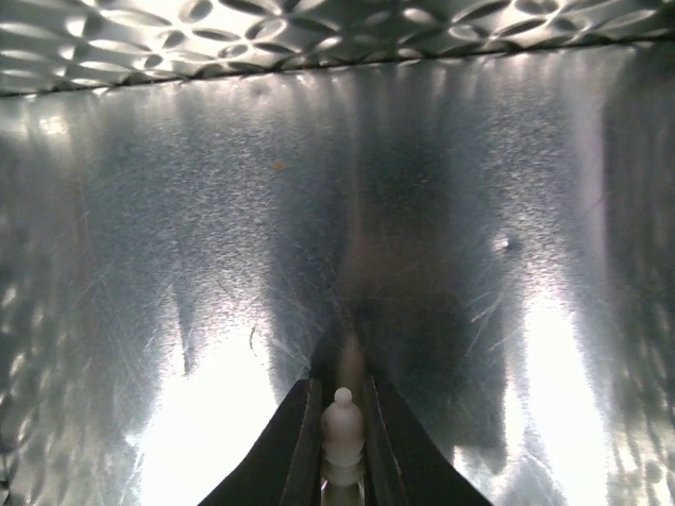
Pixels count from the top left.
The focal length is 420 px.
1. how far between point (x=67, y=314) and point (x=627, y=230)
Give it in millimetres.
131 mm.
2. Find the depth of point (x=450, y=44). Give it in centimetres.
7.9 cm.
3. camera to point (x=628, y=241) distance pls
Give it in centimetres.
8.7 cm.
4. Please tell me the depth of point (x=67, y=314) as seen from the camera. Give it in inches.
4.0 in.
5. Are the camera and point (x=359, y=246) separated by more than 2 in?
Yes.
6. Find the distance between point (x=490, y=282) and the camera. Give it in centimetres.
9.1 cm.
